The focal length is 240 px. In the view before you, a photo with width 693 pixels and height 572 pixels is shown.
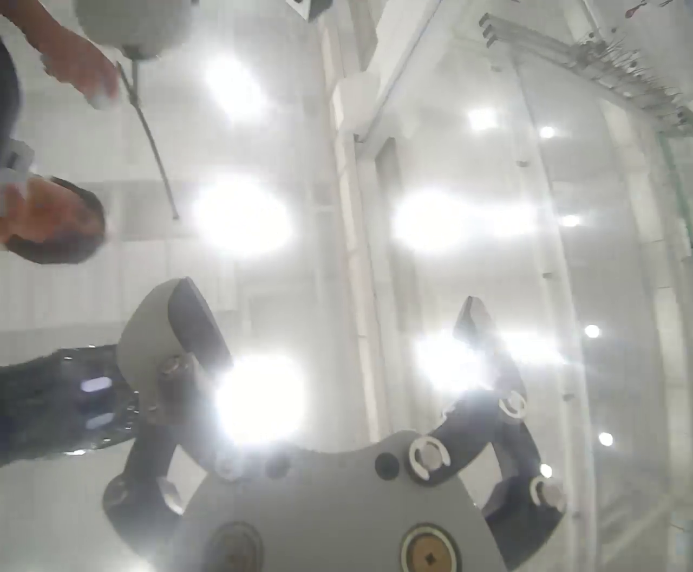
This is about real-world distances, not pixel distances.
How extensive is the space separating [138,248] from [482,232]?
3828mm

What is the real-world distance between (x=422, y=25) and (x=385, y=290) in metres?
3.040

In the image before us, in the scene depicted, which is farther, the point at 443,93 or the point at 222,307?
the point at 443,93

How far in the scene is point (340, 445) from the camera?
2717mm

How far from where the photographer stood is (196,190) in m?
2.622

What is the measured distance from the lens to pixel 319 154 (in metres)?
3.142

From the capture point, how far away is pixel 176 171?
2.590 meters

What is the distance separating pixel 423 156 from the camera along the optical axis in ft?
11.420

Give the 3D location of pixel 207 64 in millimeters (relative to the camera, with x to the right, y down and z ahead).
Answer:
(-1489, -2585, 2854)

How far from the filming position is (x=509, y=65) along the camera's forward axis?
2913 mm

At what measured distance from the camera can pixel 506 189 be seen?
9.355 feet

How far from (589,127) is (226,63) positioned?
4.361m

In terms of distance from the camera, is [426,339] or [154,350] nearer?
[154,350]

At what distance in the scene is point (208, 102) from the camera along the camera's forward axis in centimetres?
279.2

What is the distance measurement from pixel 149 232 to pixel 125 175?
641 mm

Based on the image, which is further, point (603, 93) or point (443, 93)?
point (443, 93)

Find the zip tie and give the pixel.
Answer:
(152, 141)

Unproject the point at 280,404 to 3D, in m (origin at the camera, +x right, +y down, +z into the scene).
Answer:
(-0.568, 1.286, 2.588)
